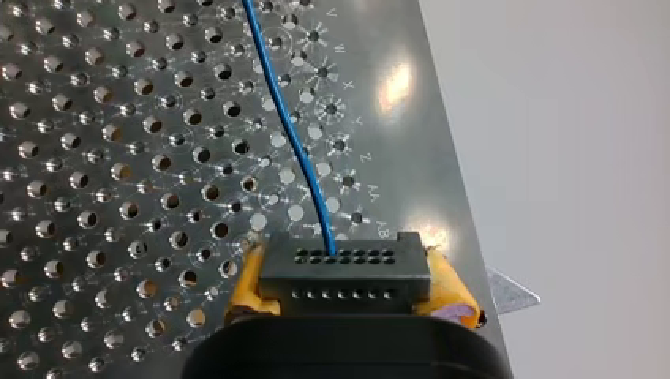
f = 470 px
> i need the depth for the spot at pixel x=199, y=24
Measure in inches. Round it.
~10 in
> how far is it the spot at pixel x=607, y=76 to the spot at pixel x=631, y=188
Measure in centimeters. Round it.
~7 cm
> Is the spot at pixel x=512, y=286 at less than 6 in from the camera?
No
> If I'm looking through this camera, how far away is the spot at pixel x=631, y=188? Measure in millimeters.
~286 mm
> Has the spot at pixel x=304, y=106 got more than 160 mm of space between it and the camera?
Yes
